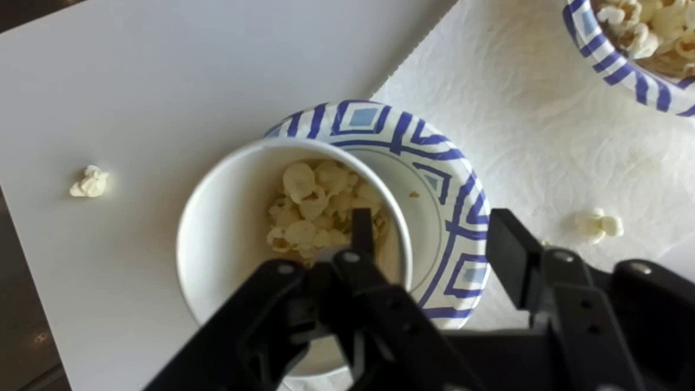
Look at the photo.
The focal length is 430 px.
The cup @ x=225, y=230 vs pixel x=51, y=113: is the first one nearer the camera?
Yes
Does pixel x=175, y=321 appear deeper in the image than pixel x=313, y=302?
Yes
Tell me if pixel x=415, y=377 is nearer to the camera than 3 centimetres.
No
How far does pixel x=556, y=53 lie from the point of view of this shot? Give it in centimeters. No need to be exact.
24 centimetres
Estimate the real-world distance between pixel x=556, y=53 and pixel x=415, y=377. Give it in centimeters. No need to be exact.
23 centimetres
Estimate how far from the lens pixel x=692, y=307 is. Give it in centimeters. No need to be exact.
10 centimetres
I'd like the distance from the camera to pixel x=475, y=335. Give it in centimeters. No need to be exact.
10 centimetres
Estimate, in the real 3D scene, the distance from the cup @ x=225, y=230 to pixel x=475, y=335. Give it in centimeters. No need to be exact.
13 centimetres
